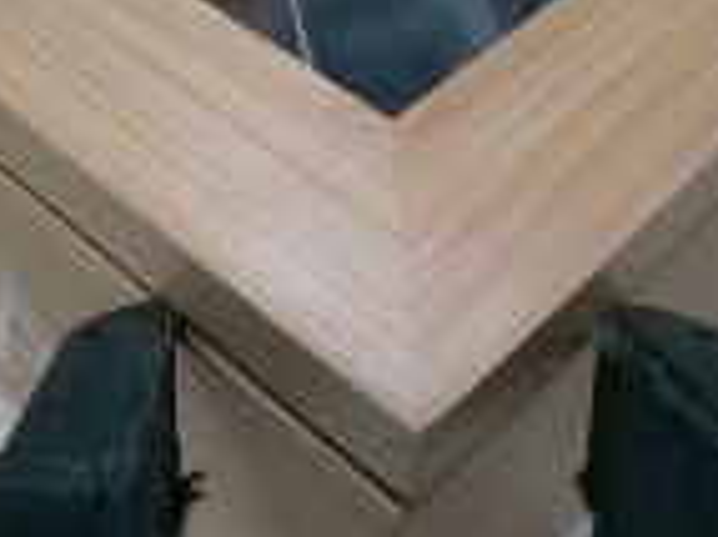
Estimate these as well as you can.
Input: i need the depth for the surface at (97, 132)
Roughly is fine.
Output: About 89 millimeters
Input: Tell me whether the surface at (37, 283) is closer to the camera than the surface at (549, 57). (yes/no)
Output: No
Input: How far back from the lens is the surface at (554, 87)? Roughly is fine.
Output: About 94 millimeters
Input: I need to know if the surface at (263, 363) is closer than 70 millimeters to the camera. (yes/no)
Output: No
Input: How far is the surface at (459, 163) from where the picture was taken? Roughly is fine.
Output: About 89 millimeters
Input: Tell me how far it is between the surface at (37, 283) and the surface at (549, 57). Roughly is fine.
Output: About 62 millimeters
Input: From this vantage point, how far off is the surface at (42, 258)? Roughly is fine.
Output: About 111 millimeters
